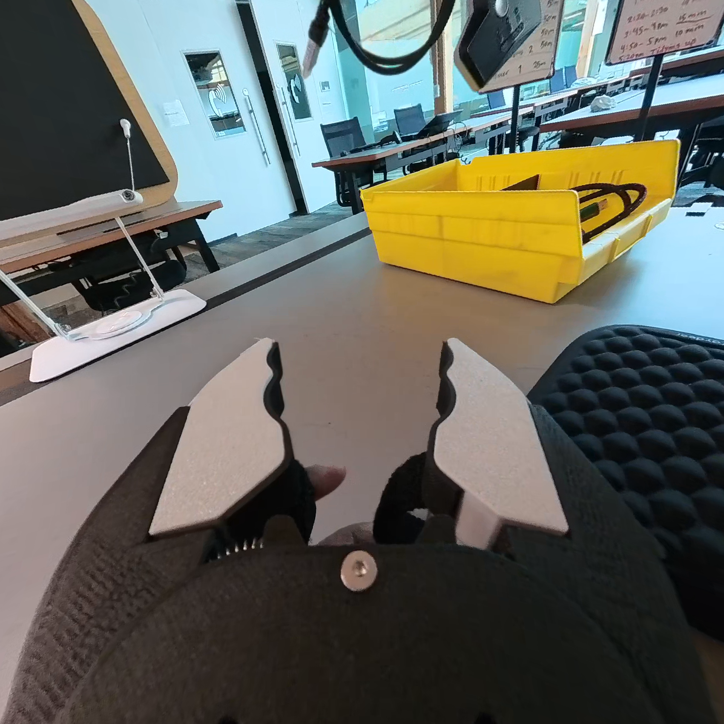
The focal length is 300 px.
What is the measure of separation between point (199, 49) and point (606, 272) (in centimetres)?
522.9

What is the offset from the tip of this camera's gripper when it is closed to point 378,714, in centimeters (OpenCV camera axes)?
(0.3, 5.2, -10.7)

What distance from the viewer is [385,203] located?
0.390 m

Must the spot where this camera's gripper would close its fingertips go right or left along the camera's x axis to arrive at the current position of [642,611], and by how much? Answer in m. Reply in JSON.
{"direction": "right", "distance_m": 0.045}

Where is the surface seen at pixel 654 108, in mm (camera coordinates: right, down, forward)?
(1027, -893, 1068)

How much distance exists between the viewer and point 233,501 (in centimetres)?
6.4

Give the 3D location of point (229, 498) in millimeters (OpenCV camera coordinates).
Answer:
(-28, 29, 64)

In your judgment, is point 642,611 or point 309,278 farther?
point 309,278

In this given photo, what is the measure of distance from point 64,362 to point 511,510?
0.537 metres

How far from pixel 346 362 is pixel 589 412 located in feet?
0.611

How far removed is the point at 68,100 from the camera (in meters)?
0.353

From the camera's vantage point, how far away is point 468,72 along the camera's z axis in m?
0.282

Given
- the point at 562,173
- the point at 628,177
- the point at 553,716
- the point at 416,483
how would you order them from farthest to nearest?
the point at 562,173
the point at 628,177
the point at 416,483
the point at 553,716

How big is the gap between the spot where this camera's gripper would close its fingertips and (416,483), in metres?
0.087

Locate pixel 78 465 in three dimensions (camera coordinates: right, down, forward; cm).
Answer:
(-22.7, 8.3, 24.3)

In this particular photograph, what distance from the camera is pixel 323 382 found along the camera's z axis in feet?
0.888

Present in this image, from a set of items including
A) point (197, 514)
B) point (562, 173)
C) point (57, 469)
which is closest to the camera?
point (197, 514)

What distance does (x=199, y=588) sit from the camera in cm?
4.7

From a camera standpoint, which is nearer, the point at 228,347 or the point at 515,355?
the point at 515,355

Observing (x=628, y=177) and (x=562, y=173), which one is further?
(x=562, y=173)

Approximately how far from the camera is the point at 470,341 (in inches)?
10.91

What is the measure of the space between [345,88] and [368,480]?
6375 millimetres

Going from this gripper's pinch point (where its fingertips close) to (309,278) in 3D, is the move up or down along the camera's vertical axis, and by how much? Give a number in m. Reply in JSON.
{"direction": "up", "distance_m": 0.126}

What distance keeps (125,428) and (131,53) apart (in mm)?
4932

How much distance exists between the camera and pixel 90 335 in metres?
0.445

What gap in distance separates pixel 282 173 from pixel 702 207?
5.221 metres

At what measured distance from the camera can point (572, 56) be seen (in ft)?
15.386
